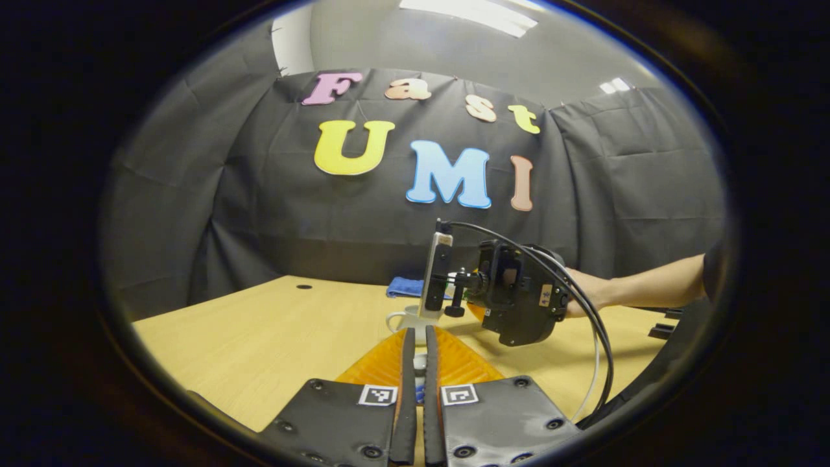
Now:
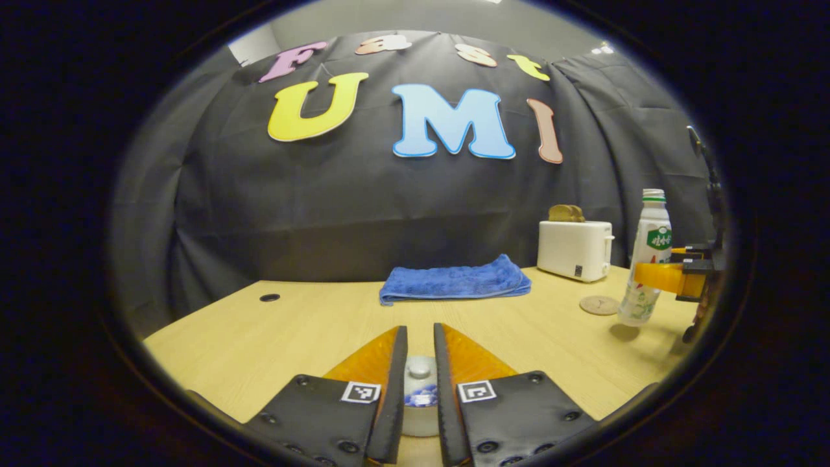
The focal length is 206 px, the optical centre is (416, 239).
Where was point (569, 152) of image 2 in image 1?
[539, 200]
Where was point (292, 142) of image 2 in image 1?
[334, 175]
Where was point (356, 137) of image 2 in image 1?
[381, 179]
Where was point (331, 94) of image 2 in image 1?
[366, 139]
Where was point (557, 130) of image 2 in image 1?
[532, 181]
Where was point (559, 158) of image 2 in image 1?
[528, 206]
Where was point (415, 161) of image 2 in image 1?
[419, 205]
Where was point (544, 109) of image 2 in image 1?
[524, 165]
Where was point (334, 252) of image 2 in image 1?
[354, 261]
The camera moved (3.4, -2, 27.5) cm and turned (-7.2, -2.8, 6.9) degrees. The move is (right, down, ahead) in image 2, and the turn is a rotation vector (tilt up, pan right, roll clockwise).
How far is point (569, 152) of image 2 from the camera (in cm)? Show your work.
Same point in image 1: (539, 200)
Lens distortion: too large to triangulate
Depth by eye: about 58.4 cm
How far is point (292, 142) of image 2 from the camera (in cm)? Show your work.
Same point in image 1: (334, 175)
Lens distortion: too large to triangulate
Depth by eye: about 50.6 cm
